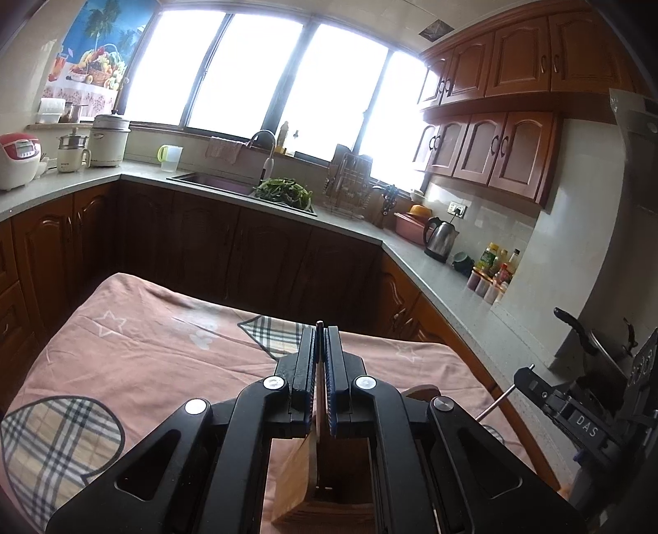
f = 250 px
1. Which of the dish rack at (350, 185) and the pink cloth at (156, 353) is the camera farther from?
the dish rack
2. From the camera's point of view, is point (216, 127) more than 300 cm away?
no
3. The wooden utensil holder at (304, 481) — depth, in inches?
4.5 in
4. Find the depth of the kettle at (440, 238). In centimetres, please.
130.1 cm
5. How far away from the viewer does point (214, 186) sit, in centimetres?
132.9 cm
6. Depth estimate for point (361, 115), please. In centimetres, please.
164.7 cm
